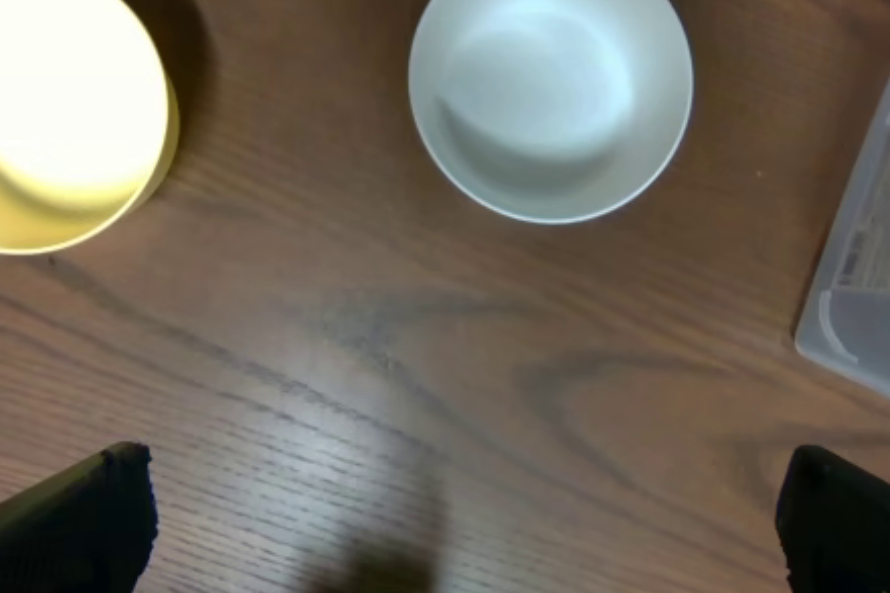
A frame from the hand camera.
With the camera held level facing south, which way from centre lies the yellow cup at pixel (x=19, y=96), east or west?
east

To reach the yellow cup at pixel (x=19, y=96) from the image centre, should the gripper move towards or away from the image's left edge?
towards

